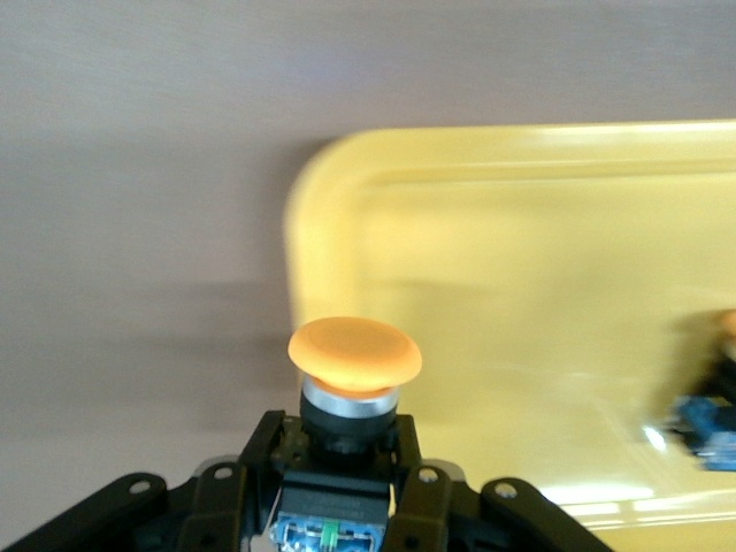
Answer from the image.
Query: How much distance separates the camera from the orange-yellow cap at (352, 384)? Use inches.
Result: 5.0 inches
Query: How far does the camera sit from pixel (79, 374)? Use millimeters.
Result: 212 millimeters
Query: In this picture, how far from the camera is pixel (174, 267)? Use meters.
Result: 0.197 meters
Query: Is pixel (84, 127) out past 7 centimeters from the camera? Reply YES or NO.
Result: YES
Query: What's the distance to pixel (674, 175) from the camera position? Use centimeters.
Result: 19.5 centimeters
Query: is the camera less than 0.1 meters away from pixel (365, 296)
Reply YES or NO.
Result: NO
